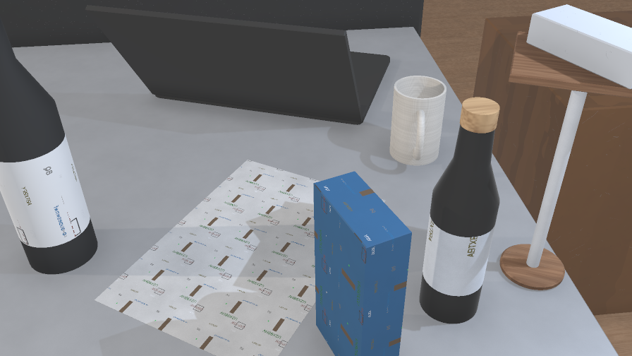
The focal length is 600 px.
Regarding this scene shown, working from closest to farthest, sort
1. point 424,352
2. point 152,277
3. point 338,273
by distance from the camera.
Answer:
1. point 338,273
2. point 424,352
3. point 152,277

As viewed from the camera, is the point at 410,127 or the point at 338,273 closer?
the point at 338,273

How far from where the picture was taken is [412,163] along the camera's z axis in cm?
82.4

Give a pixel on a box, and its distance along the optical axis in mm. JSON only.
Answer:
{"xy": [358, 268], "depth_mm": 453}

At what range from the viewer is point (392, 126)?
0.822m

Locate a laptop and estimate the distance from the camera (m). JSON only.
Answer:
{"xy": [245, 63], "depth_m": 0.827}

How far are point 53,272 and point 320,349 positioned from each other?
31.4cm

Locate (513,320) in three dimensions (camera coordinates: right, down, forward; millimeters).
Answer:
(199, 143, 600)

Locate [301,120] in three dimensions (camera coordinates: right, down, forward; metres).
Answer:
(-0.023, -0.090, 0.930)

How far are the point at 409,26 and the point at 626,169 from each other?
2.211ft

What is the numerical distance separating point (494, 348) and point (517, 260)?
0.407 feet

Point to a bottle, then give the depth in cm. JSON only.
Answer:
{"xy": [462, 220], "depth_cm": 52.0}

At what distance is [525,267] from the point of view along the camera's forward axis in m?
0.650

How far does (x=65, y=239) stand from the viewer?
642 millimetres

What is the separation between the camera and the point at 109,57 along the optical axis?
3.715 feet

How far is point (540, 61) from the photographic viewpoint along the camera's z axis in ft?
1.677

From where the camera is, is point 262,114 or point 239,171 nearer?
point 239,171

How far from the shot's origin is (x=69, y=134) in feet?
2.969

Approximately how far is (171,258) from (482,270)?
34.3cm

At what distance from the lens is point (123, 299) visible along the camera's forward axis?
0.629m
